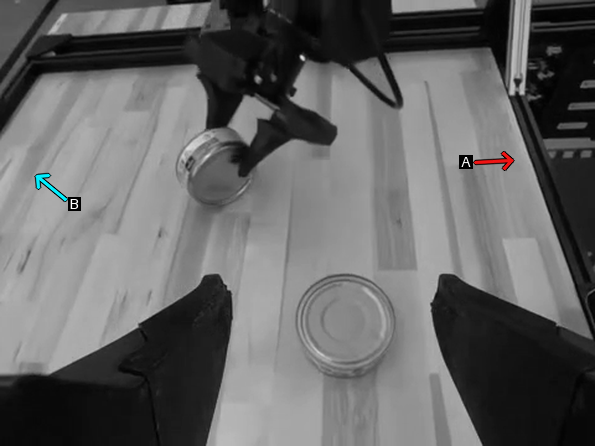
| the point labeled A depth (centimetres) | 47.5 |
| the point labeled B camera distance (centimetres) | 53.3 |
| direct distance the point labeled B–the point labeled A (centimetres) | 60.5 |
